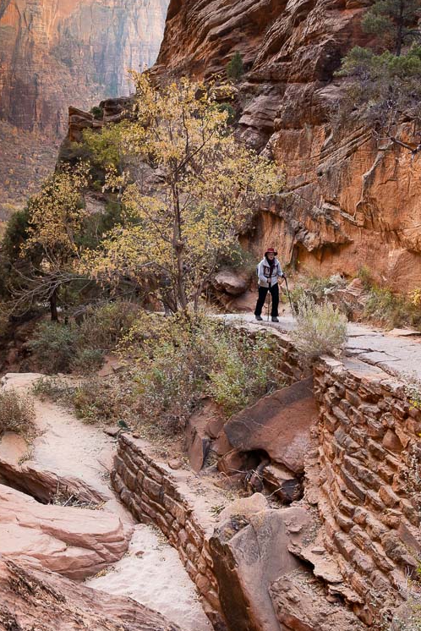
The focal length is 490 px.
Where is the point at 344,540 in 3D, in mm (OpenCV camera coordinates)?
(1212, 2031, 4760)

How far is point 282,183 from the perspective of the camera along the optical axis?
46.9ft

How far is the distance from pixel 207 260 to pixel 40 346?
786 centimetres

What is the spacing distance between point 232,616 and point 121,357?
750 centimetres

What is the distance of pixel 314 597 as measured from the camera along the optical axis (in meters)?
4.62

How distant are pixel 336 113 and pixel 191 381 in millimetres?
8289

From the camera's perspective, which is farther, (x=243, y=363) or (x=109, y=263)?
(x=109, y=263)

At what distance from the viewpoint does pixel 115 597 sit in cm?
414

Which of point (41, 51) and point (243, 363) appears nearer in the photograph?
point (243, 363)

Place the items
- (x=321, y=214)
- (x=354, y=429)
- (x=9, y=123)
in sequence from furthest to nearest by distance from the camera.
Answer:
1. (x=9, y=123)
2. (x=321, y=214)
3. (x=354, y=429)

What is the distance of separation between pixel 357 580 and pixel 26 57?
80.7m

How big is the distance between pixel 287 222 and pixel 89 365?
6.82 m

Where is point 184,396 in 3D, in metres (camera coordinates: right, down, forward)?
(-0.44, 1.34, 8.41)

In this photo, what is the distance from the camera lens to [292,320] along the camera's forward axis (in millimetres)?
9876

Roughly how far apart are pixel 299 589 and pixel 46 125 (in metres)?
73.0

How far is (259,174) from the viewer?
12219 millimetres

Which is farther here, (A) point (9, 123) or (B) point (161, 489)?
(A) point (9, 123)

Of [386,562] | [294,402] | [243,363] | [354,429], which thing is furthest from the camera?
[243,363]

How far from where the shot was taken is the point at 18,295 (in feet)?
66.7

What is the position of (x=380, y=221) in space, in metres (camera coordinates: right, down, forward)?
(3.36, -1.88, 9.85)

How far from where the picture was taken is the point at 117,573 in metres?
5.97

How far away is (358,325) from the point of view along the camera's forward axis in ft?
29.8

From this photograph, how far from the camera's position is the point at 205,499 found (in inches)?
253
